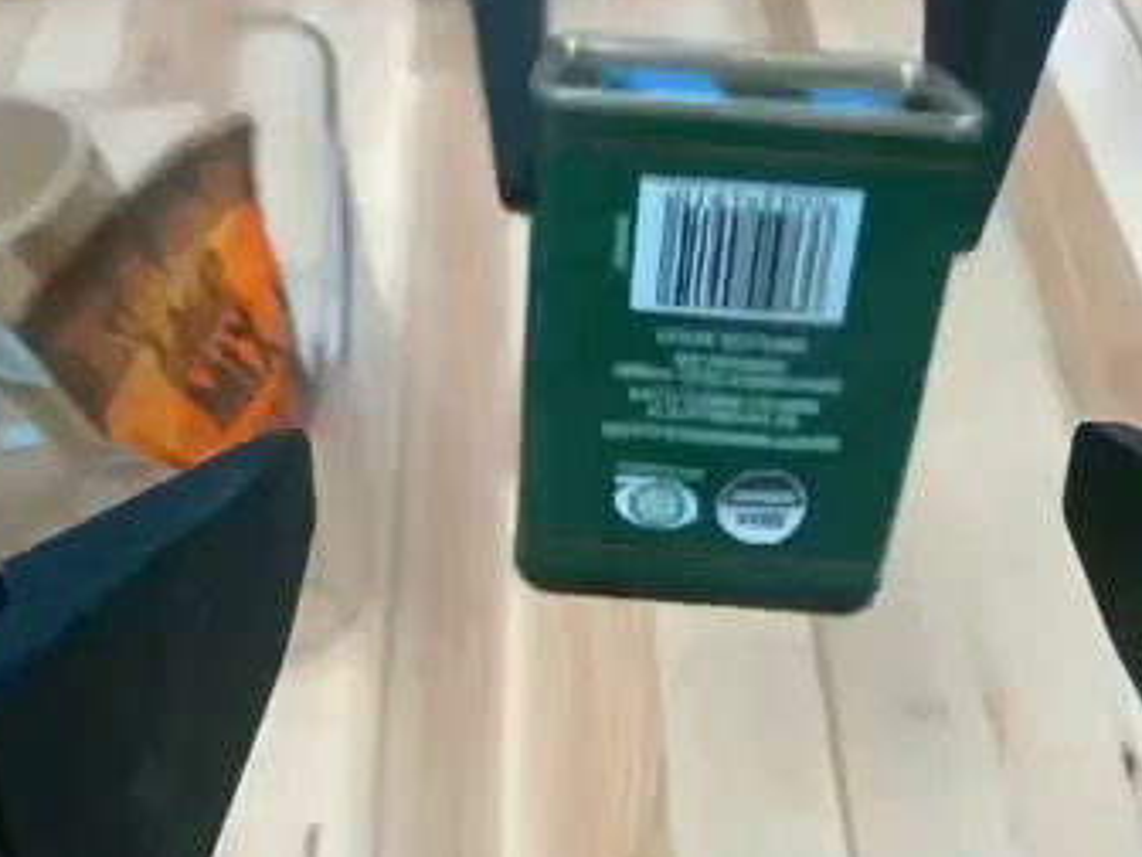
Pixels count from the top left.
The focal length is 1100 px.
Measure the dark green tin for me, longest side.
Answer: 3.2in
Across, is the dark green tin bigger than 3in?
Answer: No
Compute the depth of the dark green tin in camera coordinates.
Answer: 5.6in
